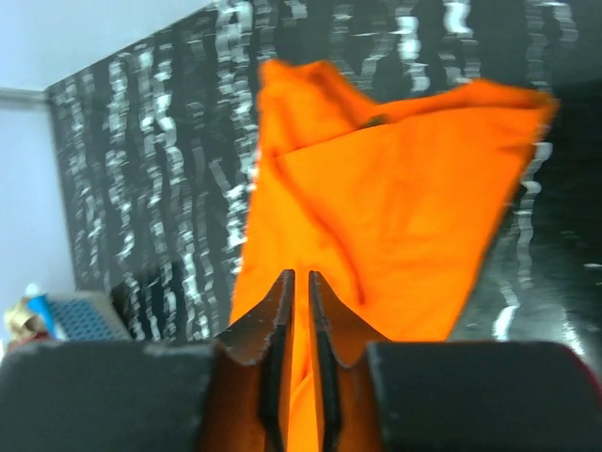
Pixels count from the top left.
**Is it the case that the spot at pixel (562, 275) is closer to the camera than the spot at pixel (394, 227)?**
Yes.

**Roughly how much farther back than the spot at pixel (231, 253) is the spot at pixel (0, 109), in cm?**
24.6 centimeters.

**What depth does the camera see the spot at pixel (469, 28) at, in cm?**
23.0 centimeters.

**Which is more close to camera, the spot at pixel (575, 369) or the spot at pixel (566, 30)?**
The spot at pixel (575, 369).

